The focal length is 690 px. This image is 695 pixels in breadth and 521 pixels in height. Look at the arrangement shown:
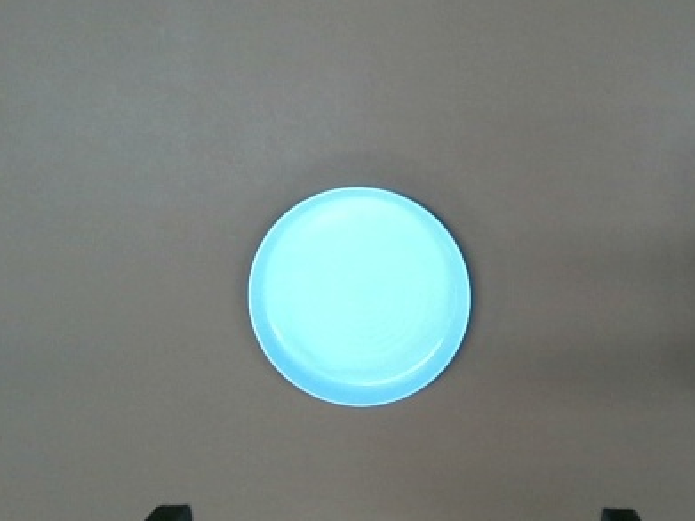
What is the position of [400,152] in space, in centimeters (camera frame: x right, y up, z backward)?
(4.6, 9.0, -57.8)

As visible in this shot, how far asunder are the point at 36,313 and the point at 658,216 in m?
0.54

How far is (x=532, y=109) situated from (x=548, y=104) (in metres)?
0.01

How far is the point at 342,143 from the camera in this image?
1.913 feet

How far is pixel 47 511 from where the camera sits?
25.67 inches

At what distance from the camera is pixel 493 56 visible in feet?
1.84

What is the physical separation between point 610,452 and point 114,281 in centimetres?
45.8

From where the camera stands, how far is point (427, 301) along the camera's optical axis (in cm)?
58.3

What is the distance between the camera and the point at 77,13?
23.55 inches

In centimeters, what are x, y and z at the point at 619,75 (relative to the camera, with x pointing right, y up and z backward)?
(22.4, 15.3, -54.8)

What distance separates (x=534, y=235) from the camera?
1.874 ft

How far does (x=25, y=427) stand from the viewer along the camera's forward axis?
645 mm

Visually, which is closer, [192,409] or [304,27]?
[304,27]

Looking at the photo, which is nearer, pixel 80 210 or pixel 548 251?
pixel 548 251

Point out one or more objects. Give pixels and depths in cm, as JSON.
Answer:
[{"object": "blue plate", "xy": [359, 296], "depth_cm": 59.1}]

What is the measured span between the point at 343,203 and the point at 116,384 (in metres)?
0.26

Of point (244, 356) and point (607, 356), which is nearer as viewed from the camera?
point (607, 356)

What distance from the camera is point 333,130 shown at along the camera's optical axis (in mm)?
583
